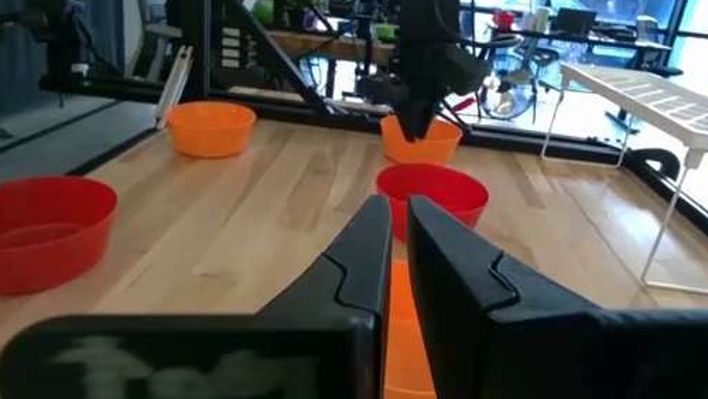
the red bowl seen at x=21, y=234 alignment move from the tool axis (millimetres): left: 305; down: 155
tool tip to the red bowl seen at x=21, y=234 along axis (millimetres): 242
